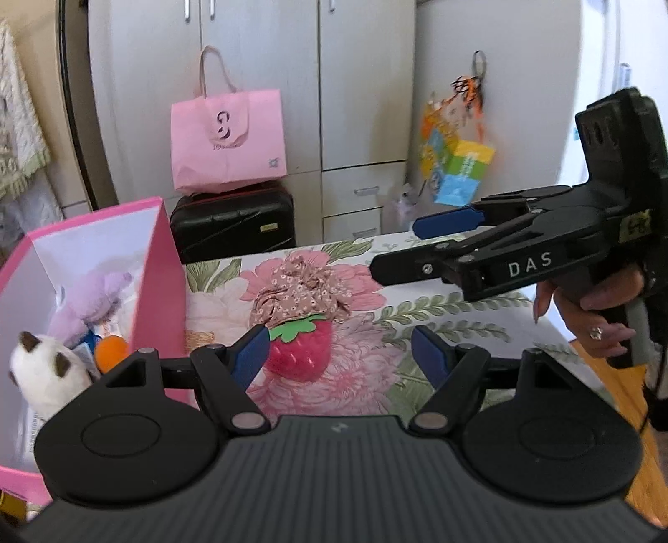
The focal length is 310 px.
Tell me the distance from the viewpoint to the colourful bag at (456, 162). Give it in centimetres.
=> 68.5 centimetres.
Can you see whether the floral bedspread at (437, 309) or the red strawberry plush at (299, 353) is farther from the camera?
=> The floral bedspread.
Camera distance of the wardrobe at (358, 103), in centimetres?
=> 93.2 centimetres.
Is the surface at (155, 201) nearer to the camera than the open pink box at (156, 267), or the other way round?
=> The open pink box at (156, 267).
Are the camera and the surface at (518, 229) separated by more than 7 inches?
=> No.
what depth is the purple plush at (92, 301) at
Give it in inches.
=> 9.2 inches.
